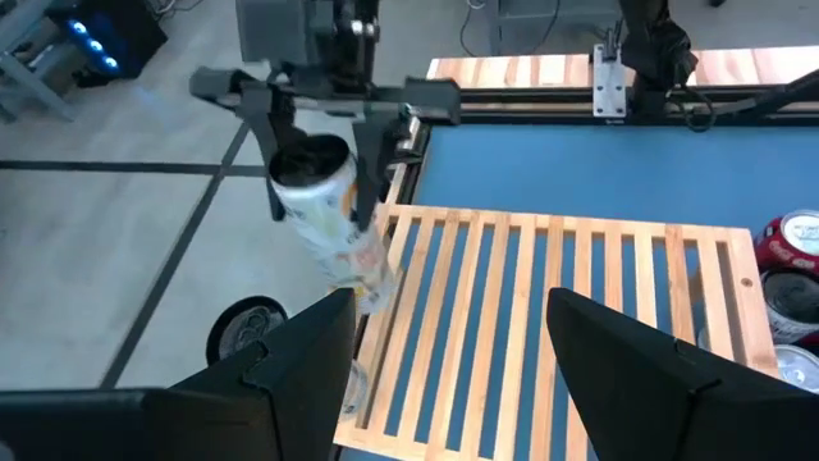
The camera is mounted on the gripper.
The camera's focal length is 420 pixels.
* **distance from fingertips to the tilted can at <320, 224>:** 18.3 cm
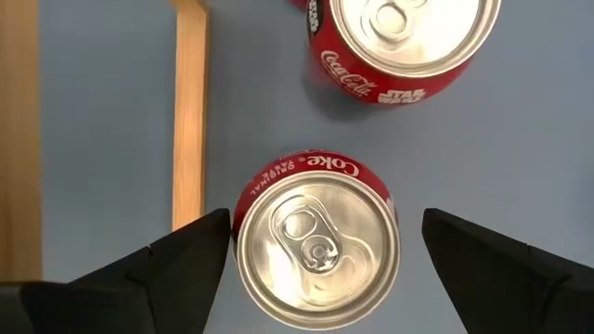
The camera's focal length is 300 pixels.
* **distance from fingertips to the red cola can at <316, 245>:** 1.6 cm
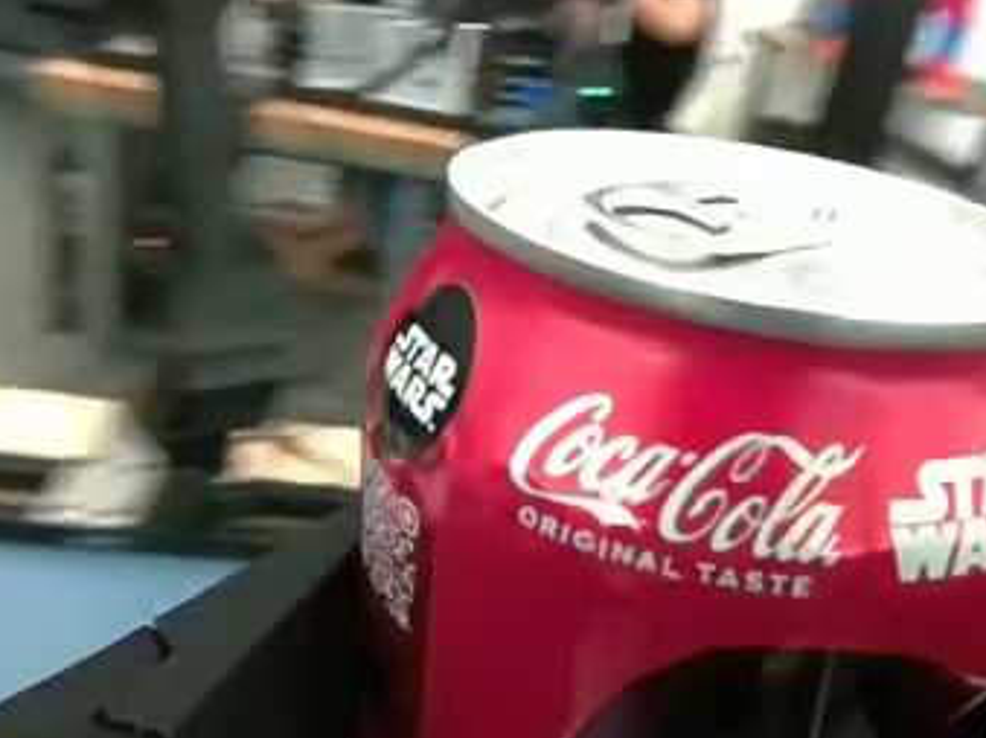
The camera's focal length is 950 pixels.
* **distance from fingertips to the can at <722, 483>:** 4.4 cm
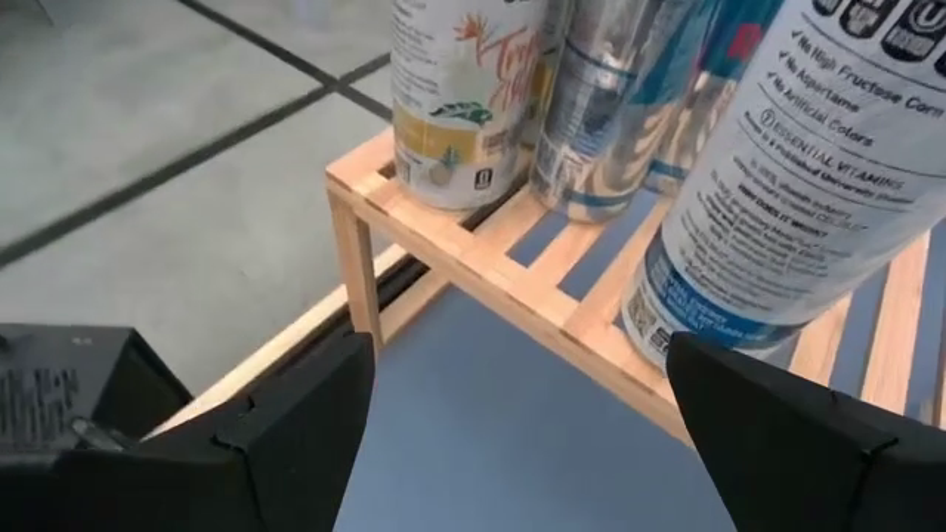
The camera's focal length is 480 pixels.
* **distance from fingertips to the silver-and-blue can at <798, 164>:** 7.8 cm
